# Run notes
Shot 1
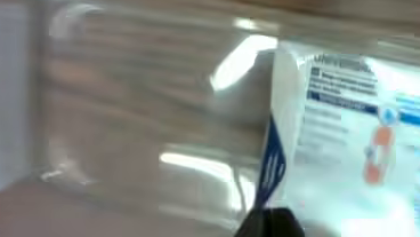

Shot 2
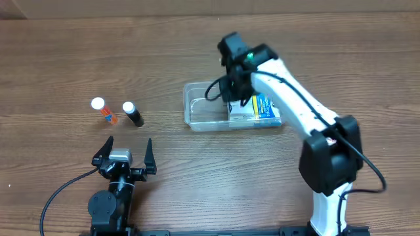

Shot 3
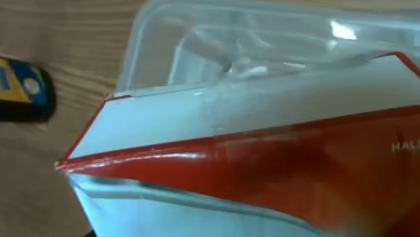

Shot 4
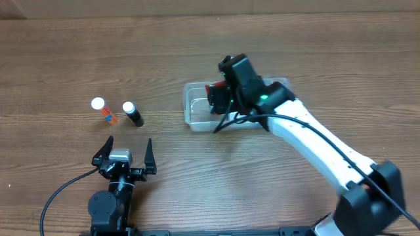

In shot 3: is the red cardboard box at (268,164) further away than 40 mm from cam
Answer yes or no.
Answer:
Yes
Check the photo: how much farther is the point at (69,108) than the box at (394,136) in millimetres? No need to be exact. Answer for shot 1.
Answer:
80 mm
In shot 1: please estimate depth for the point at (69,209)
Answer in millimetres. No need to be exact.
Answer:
240 mm
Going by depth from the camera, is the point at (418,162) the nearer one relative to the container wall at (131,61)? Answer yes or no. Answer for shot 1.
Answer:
Yes
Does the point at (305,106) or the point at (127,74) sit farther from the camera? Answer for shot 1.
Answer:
The point at (127,74)
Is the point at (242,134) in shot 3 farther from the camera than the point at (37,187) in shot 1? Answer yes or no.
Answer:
No
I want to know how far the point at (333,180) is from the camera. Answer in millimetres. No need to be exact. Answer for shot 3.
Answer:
60 mm
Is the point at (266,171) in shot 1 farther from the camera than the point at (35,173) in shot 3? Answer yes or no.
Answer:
No
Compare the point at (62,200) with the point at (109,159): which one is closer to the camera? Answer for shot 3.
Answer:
The point at (109,159)
